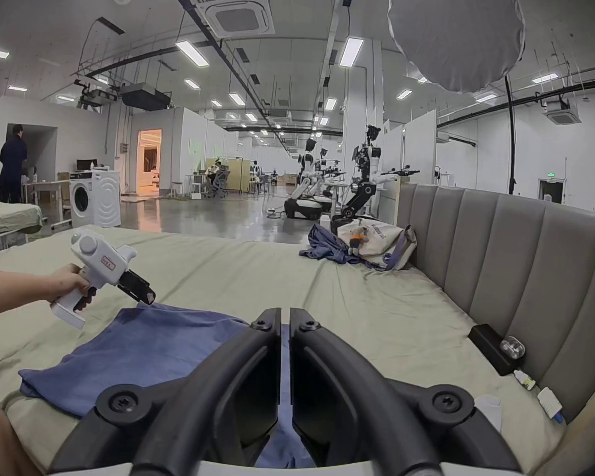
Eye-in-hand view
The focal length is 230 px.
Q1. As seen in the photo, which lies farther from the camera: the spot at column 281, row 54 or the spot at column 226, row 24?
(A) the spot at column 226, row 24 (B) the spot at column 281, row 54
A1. (B)

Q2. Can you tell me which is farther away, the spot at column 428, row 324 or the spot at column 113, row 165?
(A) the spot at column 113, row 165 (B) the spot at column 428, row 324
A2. (A)

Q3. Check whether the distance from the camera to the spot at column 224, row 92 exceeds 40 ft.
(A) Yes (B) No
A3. (B)

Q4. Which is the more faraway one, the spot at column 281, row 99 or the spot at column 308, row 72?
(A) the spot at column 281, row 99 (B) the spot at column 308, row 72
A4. (A)

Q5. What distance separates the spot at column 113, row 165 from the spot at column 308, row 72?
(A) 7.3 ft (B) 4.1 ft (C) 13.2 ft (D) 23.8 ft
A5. (D)

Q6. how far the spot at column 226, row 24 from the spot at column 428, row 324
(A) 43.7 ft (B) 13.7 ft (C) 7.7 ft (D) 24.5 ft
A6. (B)

